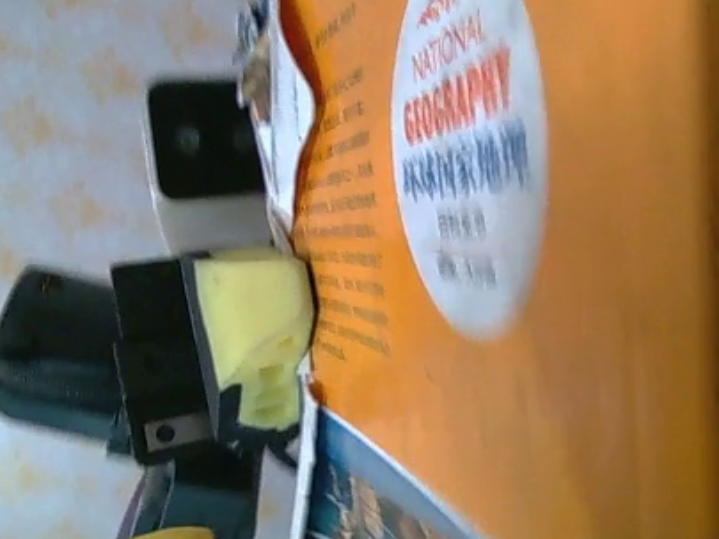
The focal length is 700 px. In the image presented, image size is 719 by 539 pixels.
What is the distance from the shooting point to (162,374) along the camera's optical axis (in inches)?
9.18

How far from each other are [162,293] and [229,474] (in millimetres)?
124

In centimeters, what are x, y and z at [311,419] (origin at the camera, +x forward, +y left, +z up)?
(17.3, 1.2, -3.7)

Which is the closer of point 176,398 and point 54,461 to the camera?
point 176,398

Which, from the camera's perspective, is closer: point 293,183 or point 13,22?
point 293,183

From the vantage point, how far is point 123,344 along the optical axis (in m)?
0.231

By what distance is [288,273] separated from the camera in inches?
6.82

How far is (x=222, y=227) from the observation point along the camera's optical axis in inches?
9.73

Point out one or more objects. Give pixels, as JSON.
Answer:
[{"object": "orange book", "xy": [583, 327]}]

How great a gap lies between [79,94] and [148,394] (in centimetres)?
62.0

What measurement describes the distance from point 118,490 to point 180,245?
2.015ft

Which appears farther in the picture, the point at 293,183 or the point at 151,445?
the point at 151,445

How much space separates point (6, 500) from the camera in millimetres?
754

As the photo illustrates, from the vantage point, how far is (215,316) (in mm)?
183

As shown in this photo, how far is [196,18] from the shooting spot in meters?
0.785

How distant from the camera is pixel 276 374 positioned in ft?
0.605

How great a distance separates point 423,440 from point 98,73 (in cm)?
75.7

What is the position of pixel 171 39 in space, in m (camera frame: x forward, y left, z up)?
(0.781, 0.198, 0.245)
